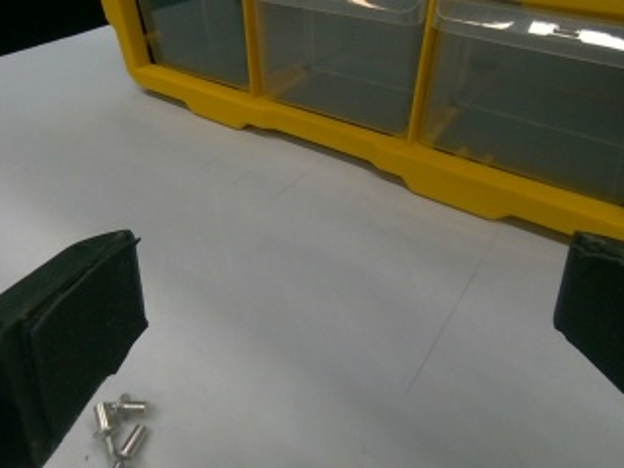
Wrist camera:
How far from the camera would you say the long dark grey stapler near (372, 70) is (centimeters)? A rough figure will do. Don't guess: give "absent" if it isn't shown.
absent

